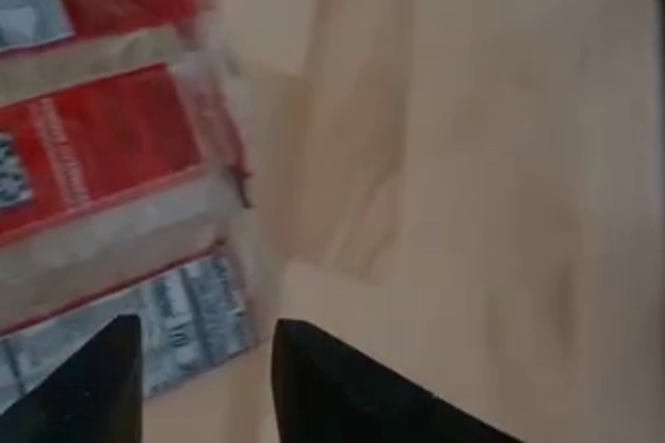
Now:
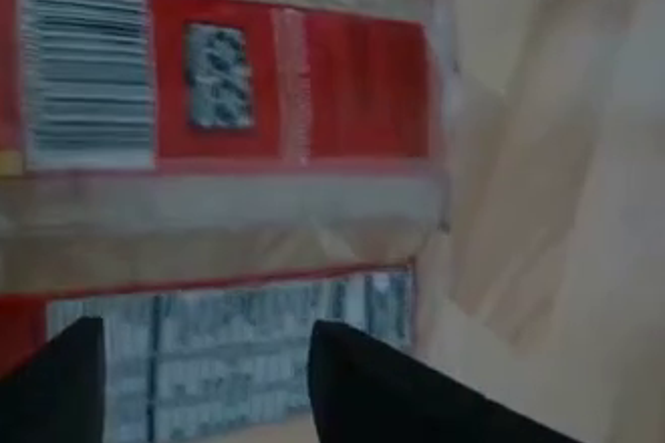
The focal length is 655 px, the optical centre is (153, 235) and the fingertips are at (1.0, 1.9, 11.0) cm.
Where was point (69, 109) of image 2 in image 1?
out of view
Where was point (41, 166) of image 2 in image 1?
out of view
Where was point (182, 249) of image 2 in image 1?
[10, 300]
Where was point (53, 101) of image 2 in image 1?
out of view
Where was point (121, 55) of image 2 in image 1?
out of view
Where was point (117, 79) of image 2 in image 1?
out of view
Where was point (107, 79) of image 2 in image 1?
out of view
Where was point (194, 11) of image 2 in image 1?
out of view
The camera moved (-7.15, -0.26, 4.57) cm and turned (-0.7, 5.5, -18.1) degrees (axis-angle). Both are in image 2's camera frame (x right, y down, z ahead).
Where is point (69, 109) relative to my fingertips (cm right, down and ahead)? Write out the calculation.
In image 1: out of view, so can't triangulate
Depth by eye ≈ 13.1 cm
Right of the camera = (x − centre x) × depth ÷ focal length = (69 − 153) × 13.1 ÷ 655 = -1.7 cm
Down from the camera = (y − centre y) × depth ÷ focal length = (109 − 235) × 13.1 ÷ 655 = -2.5 cm
Offset = (right, down, depth) − fingertips = (-1.7, -2.5, 13.1) − (1.0, 1.9, 11.0) = (-2.7, -4.4, 2.1) cm
Is that point where the fingertips would close? no
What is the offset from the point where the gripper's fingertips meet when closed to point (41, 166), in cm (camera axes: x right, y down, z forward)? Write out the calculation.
In image 1: out of view, so can't triangulate
Depth by eye ≈ 13.0 cm
Right of the camera = (x − centre x) × depth ÷ focal length = (41 − 153) × 13.0 ÷ 655 = -2.2 cm
Down from the camera = (y − centre y) × depth ÷ focal length = (166 − 235) × 13.0 ÷ 655 = -1.4 cm
Offset = (right, down, depth) − fingertips = (-2.2, -1.4, 13.0) − (1.0, 1.9, 11.0) = (-3.2, -3.3, 2.0) cm
Is that point where the fingertips would close? no
